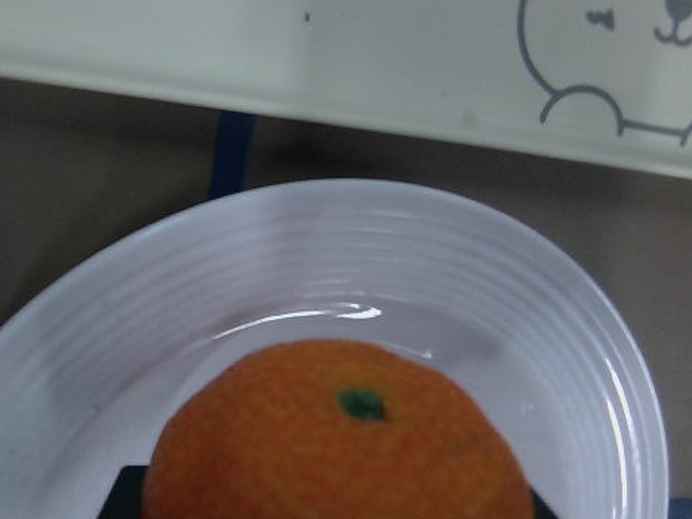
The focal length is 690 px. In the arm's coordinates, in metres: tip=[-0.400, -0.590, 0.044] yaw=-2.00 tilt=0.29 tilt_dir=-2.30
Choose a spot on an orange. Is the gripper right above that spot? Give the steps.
Orange: at (332, 470)
Going straight down, the gripper lands at: (264, 421)
Offset right in the image ≈ -0.009 m, after correcting for the viewing angle (in raw pixels, the point is right of the landing spot)
Offset up in the image ≈ 0.024 m, after correcting for the viewing angle (in raw pixels, the point is below the landing spot)
Image right, in the arm's axes = (cos(yaw), sin(yaw)) = (cos(-2.00), sin(-2.00)) = (-0.416, -0.909)
Image up, in the arm's axes = (-sin(yaw), cos(yaw)) = (0.909, -0.416)
Move = offset right × image right + offset up × image up = -0.009 × (-0.416, -0.909) + 0.024 × (0.909, -0.416) = (0.026, -0.002) m
Target = tip + move = (-0.400, -0.590) + (0.026, -0.002) = (-0.374, -0.592) m
Distance to move = √(0.026² + (-0.002)²) = 0.026 m
Lined up (within 0.02 m)? 0.026 ≥ 0.02, so no
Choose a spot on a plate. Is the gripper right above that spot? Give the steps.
Plate: at (414, 270)
Going straight down, the gripper lands at: (264, 421)
Offset right in the image ≈ 0.032 m
Offset up in the image ≈ 0.048 m
Image right, in the arm's axes = (cos(yaw), sin(yaw)) = (cos(-2.00), sin(-2.00)) = (-0.416, -0.909)
Image up, in the arm's axes = (-sin(yaw), cos(yaw)) = (0.909, -0.416)
Move = offset right × image right + offset up × image up = 0.032 × (-0.416, -0.909) + 0.048 × (0.909, -0.416) = (0.030, -0.049) m
Target = tip + move = (-0.400, -0.590) + (0.030, -0.049) = (-0.370, -0.639) m
Distance to move = √(0.030² + (-0.049)²) = 0.057 m
Lined up (within 0.02 m)? 0.057 ≥ 0.02, so no
